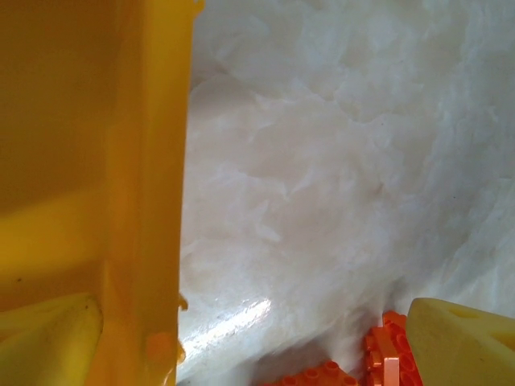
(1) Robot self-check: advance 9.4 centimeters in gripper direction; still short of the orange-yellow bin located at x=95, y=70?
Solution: No
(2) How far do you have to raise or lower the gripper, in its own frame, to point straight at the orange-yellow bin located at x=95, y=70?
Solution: 6.2 centimeters up
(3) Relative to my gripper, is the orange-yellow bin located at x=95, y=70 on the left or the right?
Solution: Left
